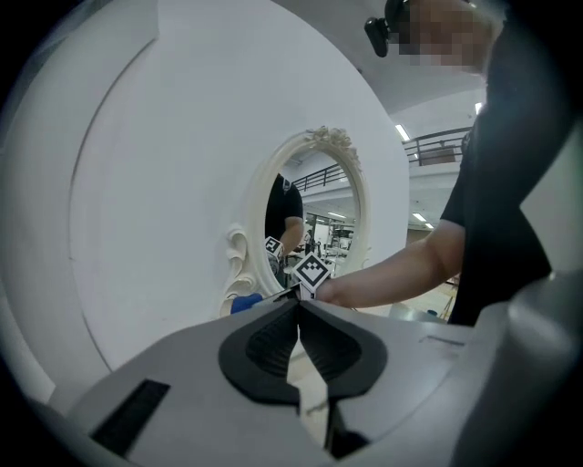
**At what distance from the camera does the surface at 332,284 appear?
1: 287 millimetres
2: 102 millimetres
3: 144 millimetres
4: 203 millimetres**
1

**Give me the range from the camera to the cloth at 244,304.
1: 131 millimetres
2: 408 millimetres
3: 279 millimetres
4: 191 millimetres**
3

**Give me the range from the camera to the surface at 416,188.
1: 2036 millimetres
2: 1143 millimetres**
1

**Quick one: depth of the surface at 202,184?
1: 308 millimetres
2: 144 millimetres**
1

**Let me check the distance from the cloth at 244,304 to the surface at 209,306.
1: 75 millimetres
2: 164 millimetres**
2

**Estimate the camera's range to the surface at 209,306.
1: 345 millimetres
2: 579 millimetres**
1

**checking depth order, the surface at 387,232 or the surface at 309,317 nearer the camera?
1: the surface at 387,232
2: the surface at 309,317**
2

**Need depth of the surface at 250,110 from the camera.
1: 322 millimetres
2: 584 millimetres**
1

